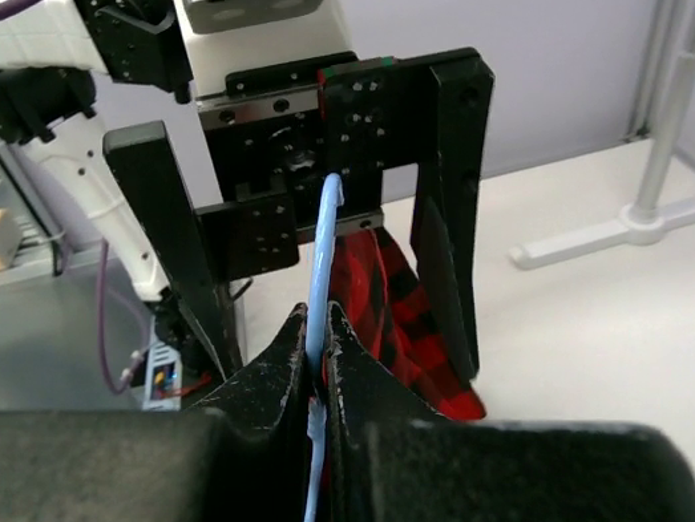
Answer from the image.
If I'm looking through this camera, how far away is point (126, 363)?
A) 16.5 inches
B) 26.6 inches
B) 26.6 inches
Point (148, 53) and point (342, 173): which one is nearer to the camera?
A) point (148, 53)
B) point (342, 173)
B) point (342, 173)
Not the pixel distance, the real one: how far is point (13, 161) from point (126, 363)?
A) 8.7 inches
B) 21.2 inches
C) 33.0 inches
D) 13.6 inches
D) 13.6 inches
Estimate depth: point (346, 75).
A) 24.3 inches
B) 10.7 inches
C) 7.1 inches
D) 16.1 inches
C) 7.1 inches
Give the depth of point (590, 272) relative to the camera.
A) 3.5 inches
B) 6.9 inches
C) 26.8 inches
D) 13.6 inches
C) 26.8 inches
